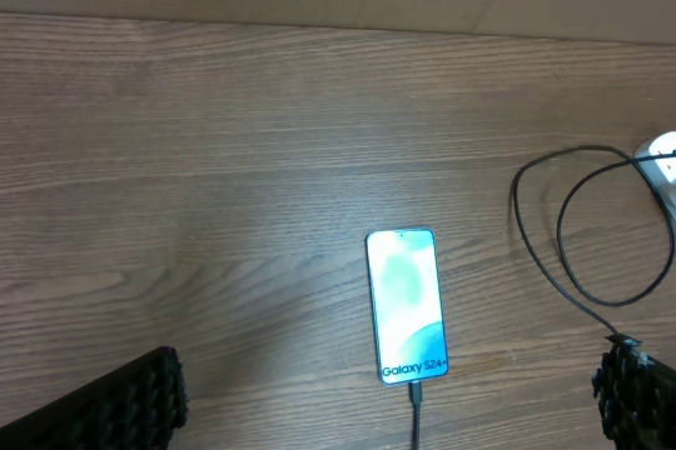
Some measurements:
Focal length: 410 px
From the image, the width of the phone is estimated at 7.2 centimeters.
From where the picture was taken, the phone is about 43.6 centimeters away.
